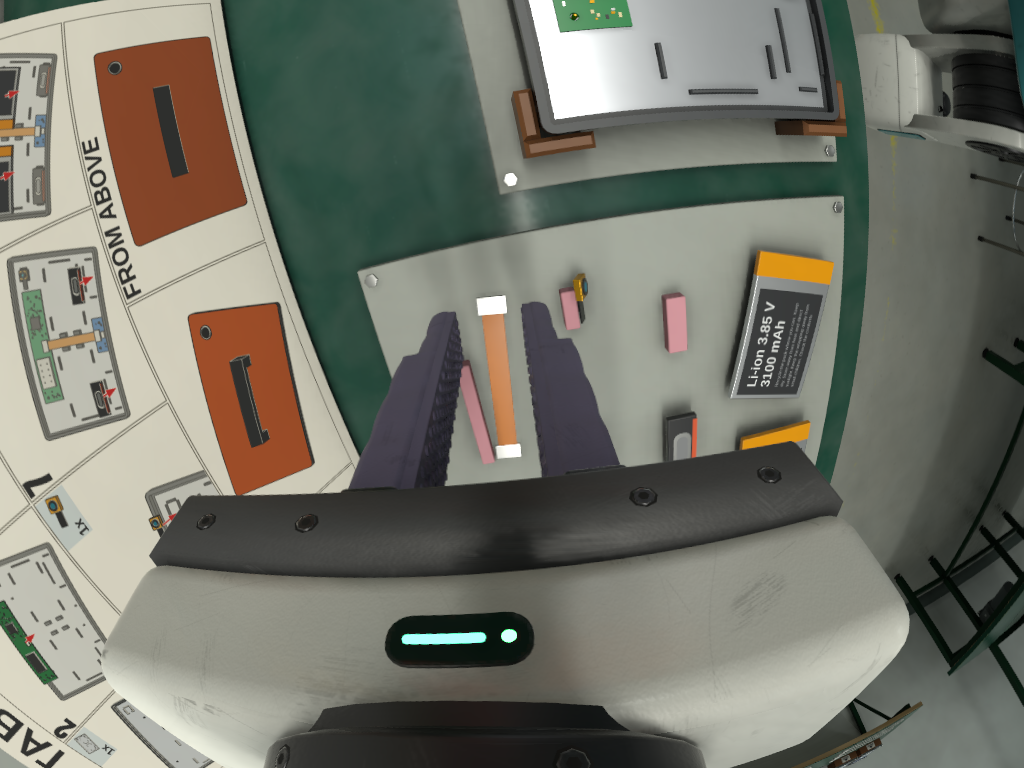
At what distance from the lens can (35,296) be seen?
115 millimetres

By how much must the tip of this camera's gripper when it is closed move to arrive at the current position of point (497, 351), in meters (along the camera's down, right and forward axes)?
(0.005, 0.001, 0.055)

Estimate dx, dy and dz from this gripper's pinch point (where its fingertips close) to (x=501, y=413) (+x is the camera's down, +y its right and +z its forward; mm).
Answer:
(42, 3, 74)

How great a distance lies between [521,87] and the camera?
0.196m

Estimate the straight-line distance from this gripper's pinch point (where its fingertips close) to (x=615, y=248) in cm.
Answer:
8.7

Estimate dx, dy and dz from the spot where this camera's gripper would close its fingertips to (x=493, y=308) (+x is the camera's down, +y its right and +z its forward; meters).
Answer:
(-0.018, -0.001, 0.042)

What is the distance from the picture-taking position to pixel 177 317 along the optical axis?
0.592 ft

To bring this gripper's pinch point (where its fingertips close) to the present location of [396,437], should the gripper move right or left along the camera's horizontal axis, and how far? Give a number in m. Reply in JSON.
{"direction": "left", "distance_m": 0.020}

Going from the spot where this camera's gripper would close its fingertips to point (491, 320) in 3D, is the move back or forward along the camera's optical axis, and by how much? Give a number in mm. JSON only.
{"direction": "forward", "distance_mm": 46}

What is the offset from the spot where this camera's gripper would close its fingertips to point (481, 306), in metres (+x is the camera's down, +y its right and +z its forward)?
(-0.019, -0.007, 0.041)

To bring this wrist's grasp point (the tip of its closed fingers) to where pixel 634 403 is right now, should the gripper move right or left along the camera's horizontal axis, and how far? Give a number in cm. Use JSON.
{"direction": "right", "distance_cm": 8.6}

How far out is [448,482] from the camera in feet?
1.006

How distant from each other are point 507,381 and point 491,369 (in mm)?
12

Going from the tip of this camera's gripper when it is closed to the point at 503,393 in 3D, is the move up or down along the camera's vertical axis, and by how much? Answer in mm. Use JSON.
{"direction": "down", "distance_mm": 29}

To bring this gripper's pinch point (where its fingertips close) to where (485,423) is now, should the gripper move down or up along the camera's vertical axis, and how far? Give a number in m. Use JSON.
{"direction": "down", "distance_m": 0.048}

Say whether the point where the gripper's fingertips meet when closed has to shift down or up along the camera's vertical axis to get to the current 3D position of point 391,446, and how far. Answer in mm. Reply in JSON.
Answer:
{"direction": "down", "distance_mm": 39}

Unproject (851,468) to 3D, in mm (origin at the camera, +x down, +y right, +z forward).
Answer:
(330, 1324, 1431)

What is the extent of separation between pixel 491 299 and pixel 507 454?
10.4 centimetres

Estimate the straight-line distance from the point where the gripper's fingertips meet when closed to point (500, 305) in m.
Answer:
0.046
